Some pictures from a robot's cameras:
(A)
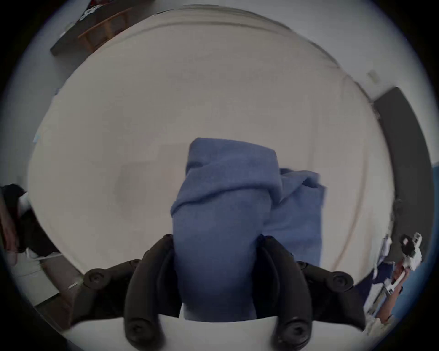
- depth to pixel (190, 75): 187 millimetres
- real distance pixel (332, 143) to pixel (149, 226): 365 millimetres
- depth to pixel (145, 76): 176 millimetres
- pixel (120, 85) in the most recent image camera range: 168 millimetres
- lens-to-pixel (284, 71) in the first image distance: 227 millimetres
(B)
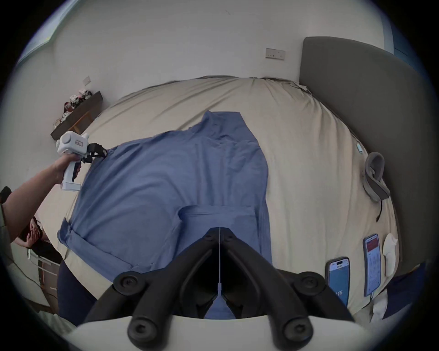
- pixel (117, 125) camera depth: 566 millimetres
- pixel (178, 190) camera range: 283 millimetres
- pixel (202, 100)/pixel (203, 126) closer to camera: pixel (203, 126)
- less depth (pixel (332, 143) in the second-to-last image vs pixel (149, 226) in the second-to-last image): pixel (149, 226) in the second-to-last image
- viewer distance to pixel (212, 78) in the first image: 190 millimetres
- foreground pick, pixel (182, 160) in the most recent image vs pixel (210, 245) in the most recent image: pixel (210, 245) in the most recent image
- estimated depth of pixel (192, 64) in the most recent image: 877 millimetres
